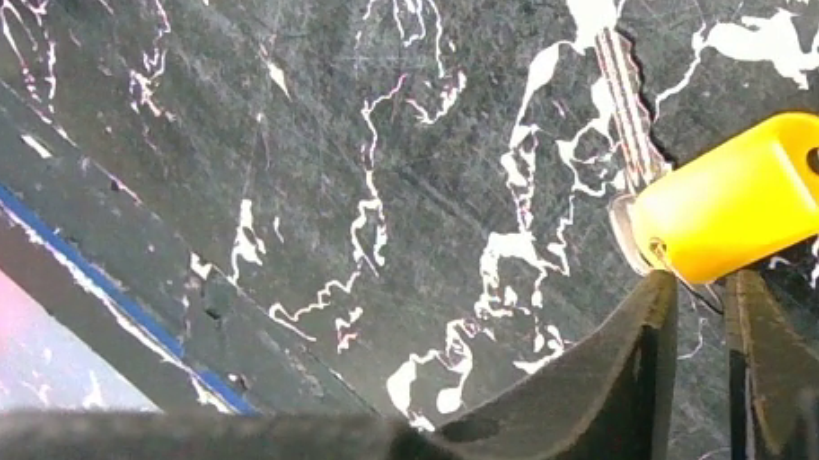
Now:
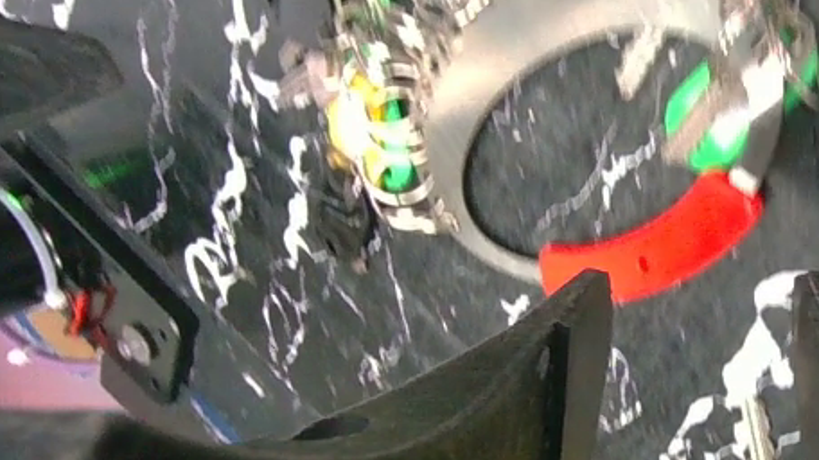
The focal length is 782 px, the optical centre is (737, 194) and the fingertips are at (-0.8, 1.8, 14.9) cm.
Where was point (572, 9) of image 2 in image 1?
out of view
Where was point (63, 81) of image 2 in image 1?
out of view
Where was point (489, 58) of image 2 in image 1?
out of view
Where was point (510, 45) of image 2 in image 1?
out of view
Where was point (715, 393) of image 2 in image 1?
[562, 36]
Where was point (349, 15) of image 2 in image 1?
out of view
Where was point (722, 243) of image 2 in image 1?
out of view
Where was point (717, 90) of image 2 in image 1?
out of view
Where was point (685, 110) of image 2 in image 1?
out of view
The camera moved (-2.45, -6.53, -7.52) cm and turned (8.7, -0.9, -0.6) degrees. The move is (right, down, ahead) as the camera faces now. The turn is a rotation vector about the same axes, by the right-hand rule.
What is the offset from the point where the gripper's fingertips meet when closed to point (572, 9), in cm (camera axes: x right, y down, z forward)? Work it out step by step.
Same point in image 1: out of view, so can't triangulate
Depth by eye ~ 19.1 cm
Right of the camera = (x - centre x) * depth / focal length = (572 - 737) * 19.1 / 782 = -4.0 cm
Down from the camera = (y - centre y) * depth / focal length = (9 - 194) * 19.1 / 782 = -4.5 cm
Offset = (right, down, depth) - fingertips = (-4.0, -4.5, 19.1) - (-0.8, 1.8, 14.9) = (-3.2, -6.3, 4.2) cm
Would closing now pinch that exact spot? no
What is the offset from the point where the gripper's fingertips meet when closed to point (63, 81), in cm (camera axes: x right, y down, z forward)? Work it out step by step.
Same point in image 1: out of view, so can't triangulate
Depth by eye ~ 15.9 cm
Right of the camera ~ -13.9 cm
Down from the camera ~ -2.3 cm
Offset = (right, down, depth) - fingertips = (-13.9, -2.3, 15.9) - (-0.8, 1.8, 14.9) = (-13.1, -4.1, 1.0) cm
Would closing now pinch that exact spot? no
